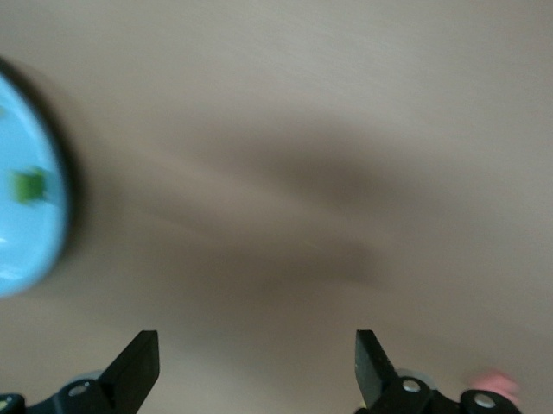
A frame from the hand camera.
<question>Tell me how far the end effector's fingertips are from the blue plate at x=26, y=242.
(A) 13.4 in (B) 21.5 in (C) 8.4 in (D) 34.3 in</question>
<answer>(C)</answer>
